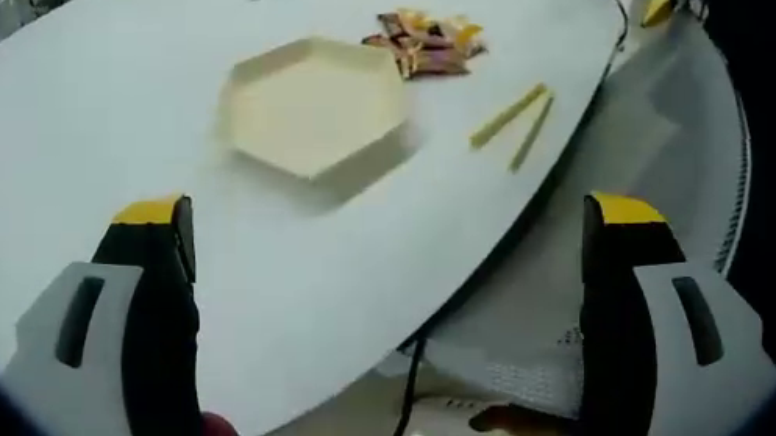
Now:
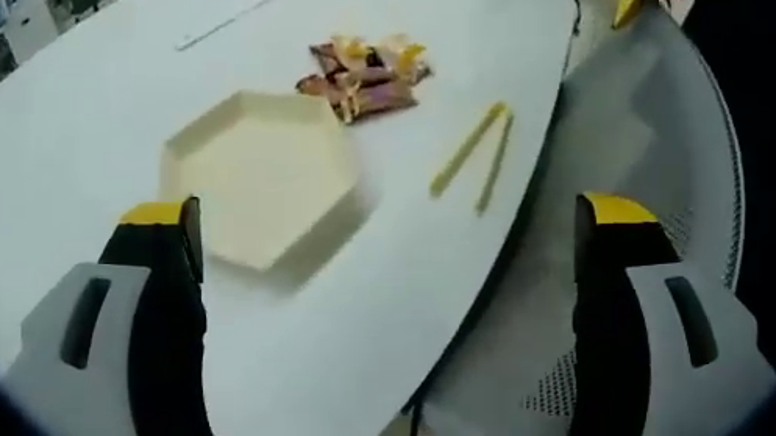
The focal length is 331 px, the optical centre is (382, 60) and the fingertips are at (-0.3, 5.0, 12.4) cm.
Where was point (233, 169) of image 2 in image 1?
[292, 99]
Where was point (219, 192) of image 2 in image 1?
[275, 116]
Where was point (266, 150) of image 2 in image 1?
[326, 87]
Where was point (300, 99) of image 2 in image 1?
[366, 49]
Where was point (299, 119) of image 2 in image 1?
[361, 66]
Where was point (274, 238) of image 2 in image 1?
[323, 153]
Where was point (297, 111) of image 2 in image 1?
[361, 59]
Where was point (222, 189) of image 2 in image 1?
[279, 114]
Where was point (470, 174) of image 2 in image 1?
[509, 137]
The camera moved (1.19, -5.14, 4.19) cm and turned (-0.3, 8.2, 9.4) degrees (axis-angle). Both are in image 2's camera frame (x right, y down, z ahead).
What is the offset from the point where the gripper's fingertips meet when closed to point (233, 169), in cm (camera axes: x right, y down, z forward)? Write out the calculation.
Same point in image 1: (292, 99)
Lens distortion: too large to triangulate
Depth by eye ≈ 31.0 cm
Right of the camera ≈ -15.7 cm
Down from the camera ≈ 11.5 cm
From the fingertips = (right, down, depth) - fingertips = (-15.7, 11.5, 31.0) - (-0.3, 5.0, 12.4) = (-15.4, 6.5, 18.6) cm
If I closed now, would that point be between the fingertips? no
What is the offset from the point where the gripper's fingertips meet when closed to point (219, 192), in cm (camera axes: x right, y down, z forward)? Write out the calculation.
Same point in image 1: (275, 116)
Lens distortion: too large to triangulate
Depth by eye ≈ 28.5 cm
Right of the camera ≈ -16.4 cm
Down from the camera ≈ 13.4 cm
From the fingertips = (right, down, depth) - fingertips = (-16.4, 13.4, 28.5) - (-0.3, 5.0, 12.4) = (-16.1, 8.4, 16.1) cm
If I closed now, would that point be between the fingertips? no
